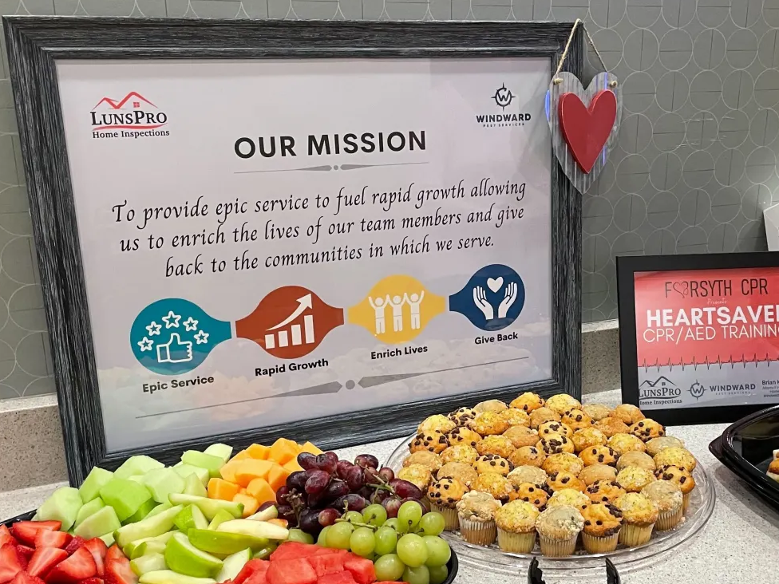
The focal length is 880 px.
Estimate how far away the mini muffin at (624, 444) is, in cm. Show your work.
Edges: (609, 446), (641, 440)
True span ~ 4.3 cm
Apparent span = sqrt((641 - 609)**2 + (446 - 440)**2) = 33 px
Depth = focal length * true span / apparent span = 880 * 4.3 / 33 = 114.7 cm
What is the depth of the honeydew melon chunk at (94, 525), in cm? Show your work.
Edges: (107, 505), (89, 538)
True span ~ 4.0 cm
Apparent span = sqrt((107 - 89)**2 + (538 - 505)**2) = 38 px
Depth = focal length * true span / apparent span = 880 * 4.0 / 38 = 92.6 cm
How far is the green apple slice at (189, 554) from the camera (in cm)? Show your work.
Edges: (167, 541), (214, 576)
True span ~ 5.9 cm
Apparent span = sqrt((214 - 167)**2 + (576 - 541)**2) = 59 px
Depth = focal length * true span / apparent span = 880 * 5.9 / 59 = 88.0 cm
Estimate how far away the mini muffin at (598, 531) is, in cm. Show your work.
Edges: (600, 503), (600, 553)
True span ~ 5.7 cm
Apparent span = 553 - 503 = 50 px
Depth = focal length * true span / apparent span = 880 * 5.7 / 50 = 100.3 cm
